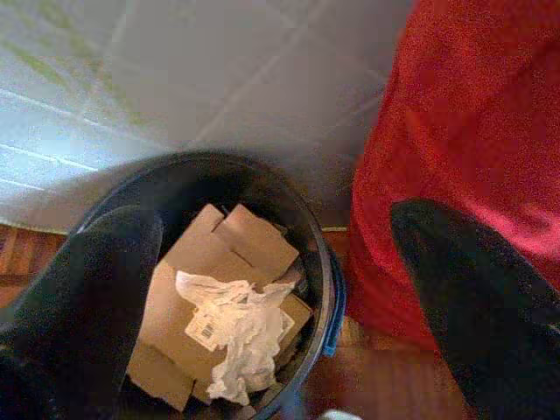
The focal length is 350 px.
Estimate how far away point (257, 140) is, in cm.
40.5
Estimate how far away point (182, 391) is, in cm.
41.2
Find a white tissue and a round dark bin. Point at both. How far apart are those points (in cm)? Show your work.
White tissue: pixel (248, 318), depth ≈ 45.0 cm
Round dark bin: pixel (176, 185), depth ≈ 45.6 cm
Offset across the image ≈ 19.4 cm
Depth offset = 45.6 − 45.0 = 0.6 cm
Straight-line distance = √(offset across the image² + depth offset²) = √(19.4² + 0.6²) = 19.4 cm
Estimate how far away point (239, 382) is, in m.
0.398
